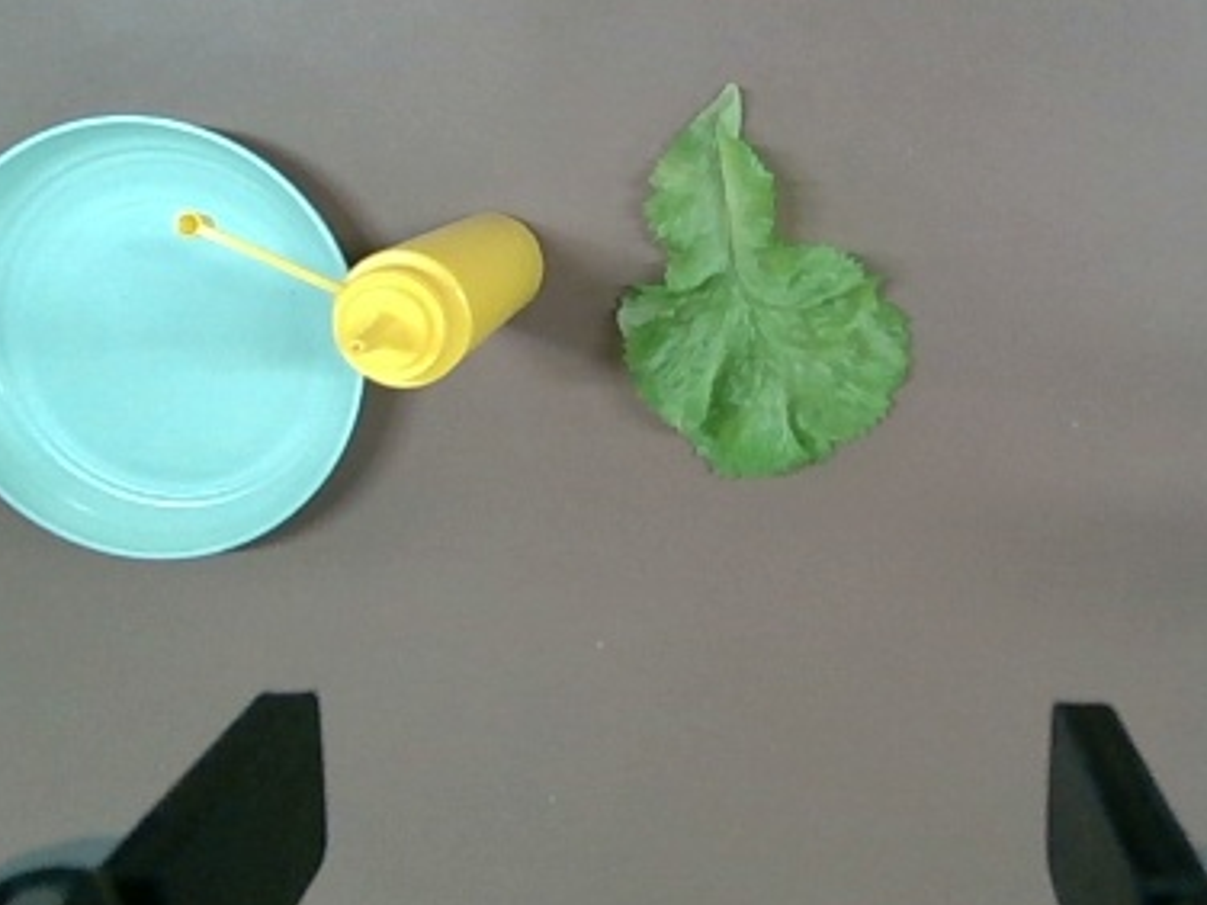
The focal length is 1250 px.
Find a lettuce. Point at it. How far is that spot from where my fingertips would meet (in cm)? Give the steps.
Where the fingertips would meet: at (695, 730), depth ~ 16.4 cm
Lettuce: at (765, 319), depth ~ 55.1 cm
Forward = object depth - fingertip depth = 55.1 - 16.4 = 38.7 cm
Right of the fingertips ~ 0.6 cm
Down from the fingertips ~ -4.2 cm
Straight-line distance = sqrt(forward**2 + right**2 + down**2) = sqrt(38.7**2 + 0.6**2 + (-4.2)**2) = 38.9 cm
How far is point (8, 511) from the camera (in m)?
0.580
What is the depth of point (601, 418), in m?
0.568
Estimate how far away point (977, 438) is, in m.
0.565
